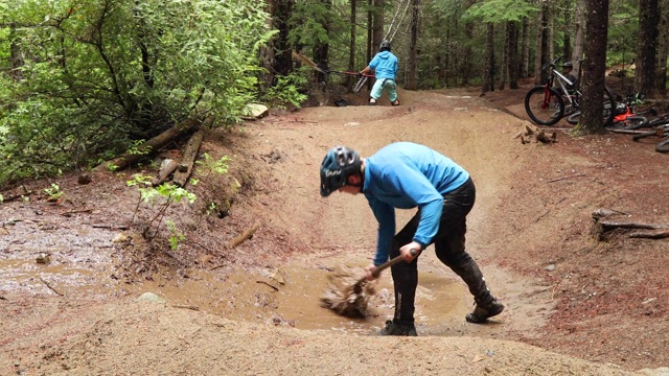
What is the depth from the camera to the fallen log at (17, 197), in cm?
662.9
